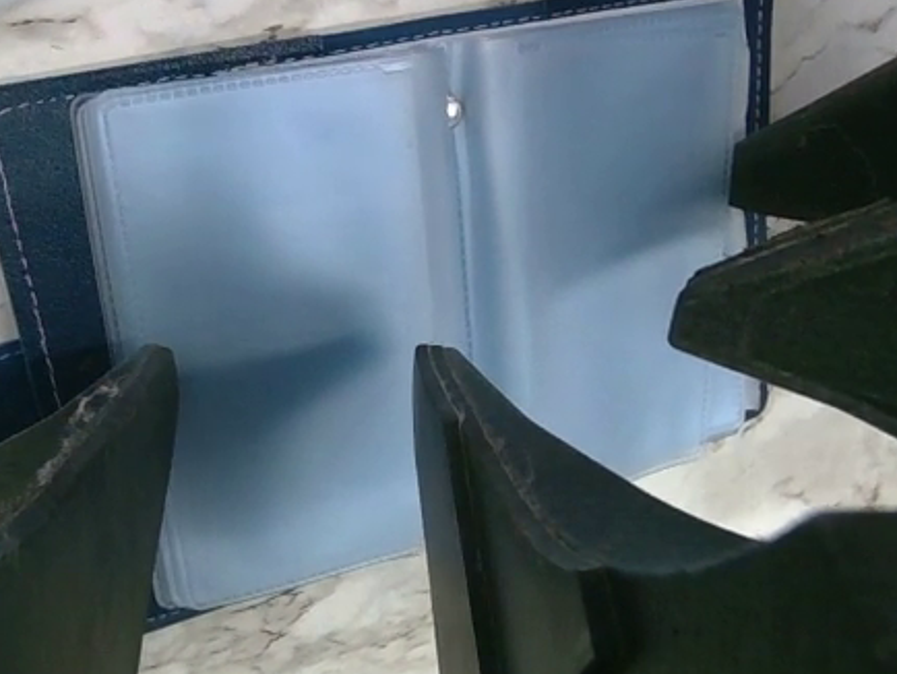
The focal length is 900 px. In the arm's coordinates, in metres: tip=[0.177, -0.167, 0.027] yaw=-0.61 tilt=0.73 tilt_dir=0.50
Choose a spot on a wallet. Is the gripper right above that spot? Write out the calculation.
Wallet: pixel (292, 209)
Where the gripper would land: (276, 344)
Gap right in the picture ≈ 0.003 m
Gap up in the picture ≈ 0.024 m
Picture right, in the arm's axes = (cos(yaw), sin(yaw)) = (cos(-0.61), sin(-0.61)) = (0.820, -0.573)
Picture up, in the arm's axes = (-sin(yaw), cos(yaw)) = (0.573, 0.820)
Move = gap right × picture right + gap up × picture up = 0.003 × (0.820, -0.573) + 0.024 × (0.573, 0.820) = (0.016, 0.018) m
Goal = tip + move = (0.177, -0.167) + (0.016, 0.018) = (0.193, -0.149) m
Length of the move = √(0.016² + 0.018²) = 0.024 m
Lined up (within 0.02 m)? 0.024 ≥ 0.02, so no
